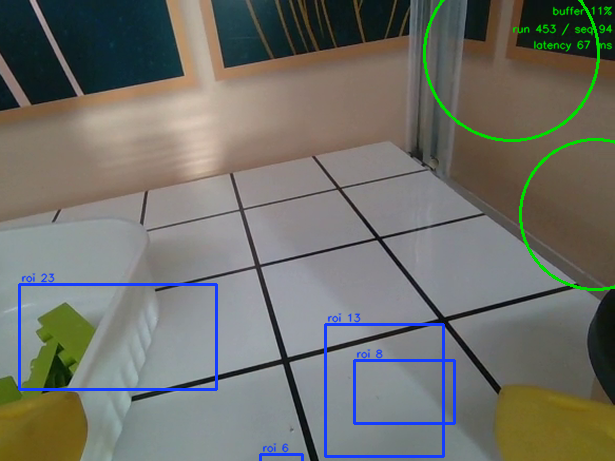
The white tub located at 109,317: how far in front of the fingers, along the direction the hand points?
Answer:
Around 9.4cm forward.
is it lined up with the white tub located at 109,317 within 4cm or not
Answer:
No
